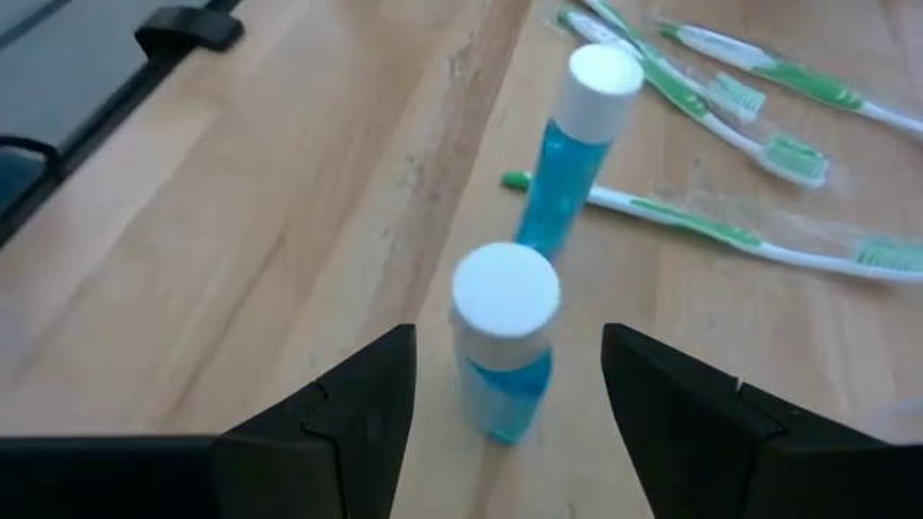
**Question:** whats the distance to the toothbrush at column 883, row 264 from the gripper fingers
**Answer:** ~18.8cm

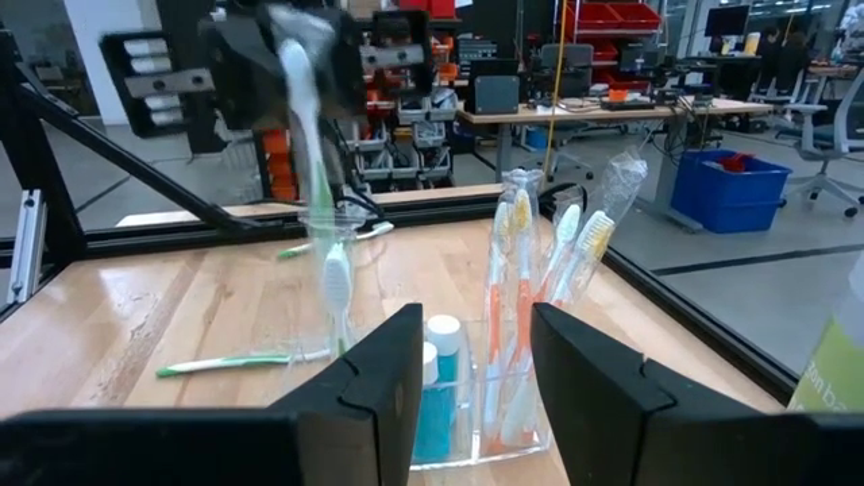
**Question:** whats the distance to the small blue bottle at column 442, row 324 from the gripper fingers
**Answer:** ~20.0cm

